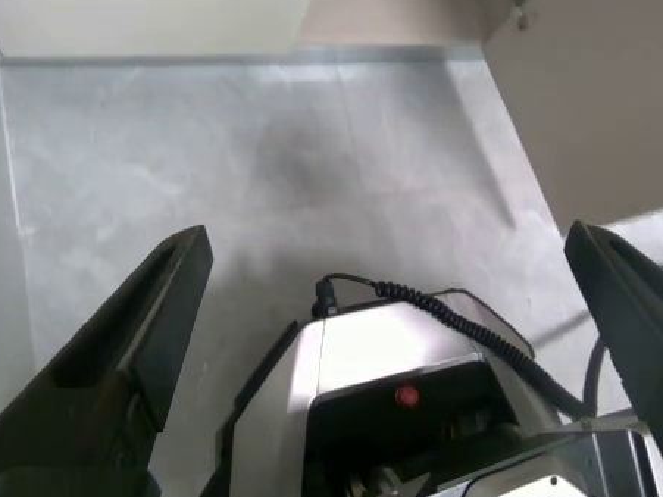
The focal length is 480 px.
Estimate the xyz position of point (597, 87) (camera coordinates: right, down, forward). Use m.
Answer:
(0.412, -0.249, 0.719)

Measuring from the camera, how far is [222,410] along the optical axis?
0.757 m

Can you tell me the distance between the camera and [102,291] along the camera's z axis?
737mm

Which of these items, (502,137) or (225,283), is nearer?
(225,283)

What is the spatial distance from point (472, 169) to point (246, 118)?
46.9cm

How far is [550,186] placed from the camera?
87.0 centimetres

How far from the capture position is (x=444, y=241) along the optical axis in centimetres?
93.6

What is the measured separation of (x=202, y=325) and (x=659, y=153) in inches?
28.77

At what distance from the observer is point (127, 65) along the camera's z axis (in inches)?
31.75

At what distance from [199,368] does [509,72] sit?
29.79 inches

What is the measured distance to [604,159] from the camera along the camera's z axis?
29.30 inches

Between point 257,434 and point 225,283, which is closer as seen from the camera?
point 257,434

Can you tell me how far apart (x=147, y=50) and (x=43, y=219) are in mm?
295

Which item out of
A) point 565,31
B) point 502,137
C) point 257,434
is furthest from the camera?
point 502,137

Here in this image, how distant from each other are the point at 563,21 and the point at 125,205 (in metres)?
0.751

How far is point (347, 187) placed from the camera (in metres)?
0.892

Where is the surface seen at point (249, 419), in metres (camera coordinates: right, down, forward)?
(-0.094, 0.199, 0.553)

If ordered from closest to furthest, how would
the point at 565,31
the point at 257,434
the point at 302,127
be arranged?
the point at 257,434 → the point at 565,31 → the point at 302,127

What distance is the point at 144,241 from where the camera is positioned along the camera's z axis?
76.5cm

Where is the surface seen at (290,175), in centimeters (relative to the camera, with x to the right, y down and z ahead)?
(-7.1, -12.9, 86.2)

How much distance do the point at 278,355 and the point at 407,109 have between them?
599 mm

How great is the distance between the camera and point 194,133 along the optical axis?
825 millimetres
